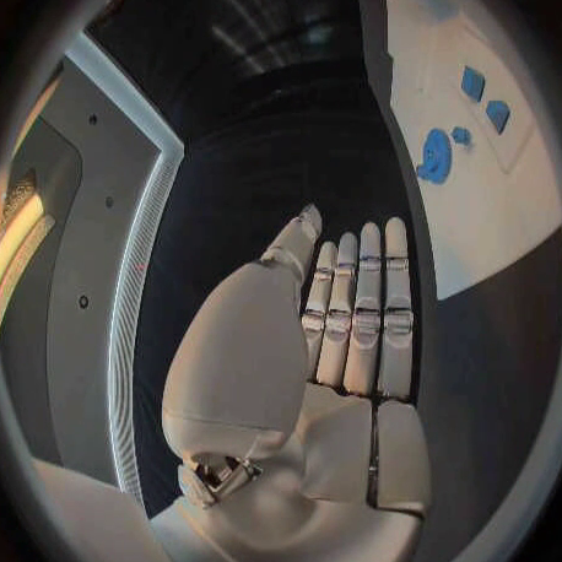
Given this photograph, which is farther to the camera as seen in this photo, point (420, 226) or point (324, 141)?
point (324, 141)

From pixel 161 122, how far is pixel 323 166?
1.99 metres

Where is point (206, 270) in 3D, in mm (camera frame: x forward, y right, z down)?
(920, -435, -51)

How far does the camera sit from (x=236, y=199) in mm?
964

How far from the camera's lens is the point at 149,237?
130.4 cm

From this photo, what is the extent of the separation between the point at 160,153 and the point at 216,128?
688mm

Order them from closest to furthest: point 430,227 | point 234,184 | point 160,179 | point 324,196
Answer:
point 430,227, point 324,196, point 234,184, point 160,179

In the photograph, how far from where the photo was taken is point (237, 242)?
2.870ft

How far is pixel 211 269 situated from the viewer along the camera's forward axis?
2.968 feet

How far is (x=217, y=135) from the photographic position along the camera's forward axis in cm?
131.6

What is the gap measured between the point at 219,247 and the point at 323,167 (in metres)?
0.68

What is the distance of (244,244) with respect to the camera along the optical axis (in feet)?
2.80

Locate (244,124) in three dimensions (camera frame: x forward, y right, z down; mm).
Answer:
(1187, -316, -1088)

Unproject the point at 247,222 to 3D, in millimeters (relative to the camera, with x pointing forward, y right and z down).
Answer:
(882, -185, -257)

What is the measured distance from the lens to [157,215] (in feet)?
4.45

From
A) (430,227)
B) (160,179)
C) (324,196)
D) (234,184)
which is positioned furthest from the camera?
(160,179)

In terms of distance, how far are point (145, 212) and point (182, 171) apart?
50.8 cm

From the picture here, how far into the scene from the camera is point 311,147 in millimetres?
853

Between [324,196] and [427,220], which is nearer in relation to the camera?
[427,220]

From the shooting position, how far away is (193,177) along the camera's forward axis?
127.1cm

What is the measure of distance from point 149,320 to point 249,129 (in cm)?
147.2

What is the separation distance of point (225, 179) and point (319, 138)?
0.67 metres

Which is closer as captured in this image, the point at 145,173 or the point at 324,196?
the point at 324,196
